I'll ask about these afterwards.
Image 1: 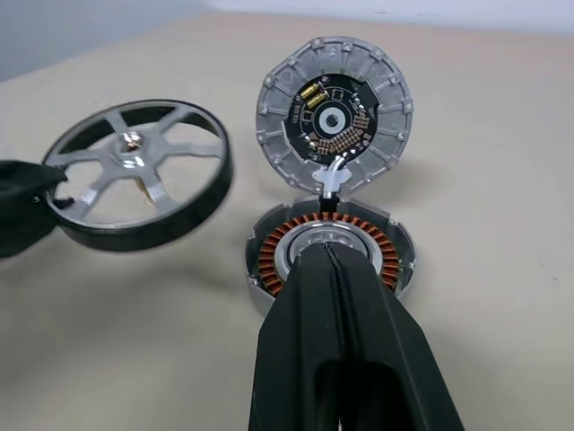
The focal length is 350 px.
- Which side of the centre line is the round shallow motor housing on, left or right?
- left
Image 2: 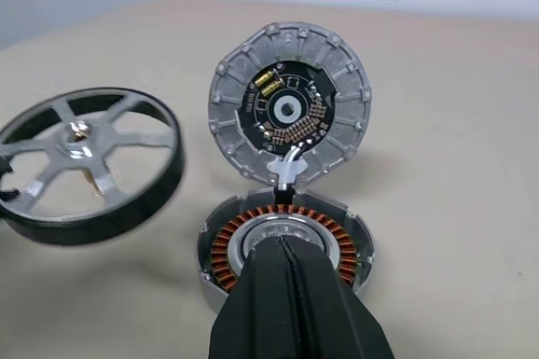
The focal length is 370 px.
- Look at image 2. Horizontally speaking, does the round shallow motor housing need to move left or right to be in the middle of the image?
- right
